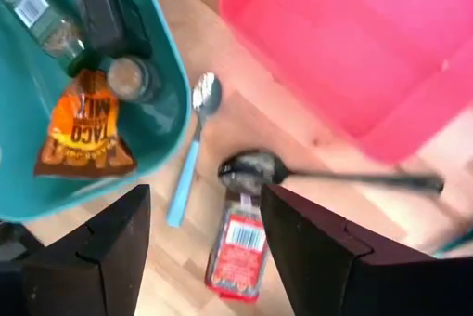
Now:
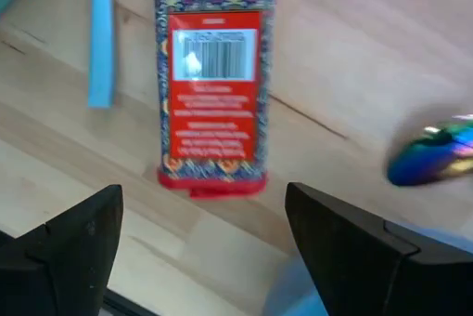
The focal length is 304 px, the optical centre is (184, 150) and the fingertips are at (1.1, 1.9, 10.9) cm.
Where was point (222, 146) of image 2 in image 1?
[240, 278]
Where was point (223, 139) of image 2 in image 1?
[242, 275]
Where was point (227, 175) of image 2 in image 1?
[240, 291]
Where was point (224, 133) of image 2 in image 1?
[243, 272]
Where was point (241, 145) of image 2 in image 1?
[250, 279]
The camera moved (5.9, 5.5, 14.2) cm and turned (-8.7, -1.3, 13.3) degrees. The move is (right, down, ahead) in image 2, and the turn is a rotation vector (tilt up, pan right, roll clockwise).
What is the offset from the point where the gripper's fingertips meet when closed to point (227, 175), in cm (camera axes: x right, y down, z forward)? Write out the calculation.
Match in image 1: (240, 291)
Lens distortion: small
Without the rotation = (240, 291) rotated by (8.7, 1.3, -13.3) degrees = (268, 223)
Parallax in y = 223 - 175 = 48 px
Pixels from centre = 223 - 150 = 73 px
Depth = (focal length × move down - pixels from centre × move ahead) / parallax = (304 × 5.5 - 73 × 14.2) / 48 = (1672 - 1036.6) / 48 = 635.4 / 48 = 13.2 cm
Right of the camera = (x - centre x) × depth / focal length = (227 - 184) × 13.2 / 304 = 1.9 cm
Down from the camera = (y - centre y) × depth / focal length = (175 - 150) × 13.2 / 304 = 1.1 cm
From the fingertips = (right, down, depth) - fingertips = (1.9, 1.1, 13.2) - (1.1, 1.9, 10.9) = (0.8, -0.8, 2.3) cm
Between the fingers? no
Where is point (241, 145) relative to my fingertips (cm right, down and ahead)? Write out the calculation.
Match in image 1: (250, 279)
Lens distortion: small
Without the rotation = (250, 279) rotated by (8.7, 1.3, -13.3) degrees = (276, 210)
Parallax in y = 210 - 145 = 65 px
Pixels from centre = 210 - 150 = 60 px
Depth = (focal length × move down - pixels from centre × move ahead) / parallax = (304 × 5.5 - 60 × 14.2) / 65 = (1672 - 852) / 65 = 820 / 65 = 12.6 cm
Right of the camera = (x - centre x) × depth / focal length = (241 - 184) × 12.6 / 304 = 2.4 cm
Down from the camera = (y - centre y) × depth / focal length = (145 - 150) × 12.6 / 304 = -0.2 cm
From the fingertips = (right, down, depth) - fingertips = (2.4, -0.2, 12.6) - (1.1, 1.9, 10.9) = (1.3, -2.1, 1.7) cm
Between the fingers? no
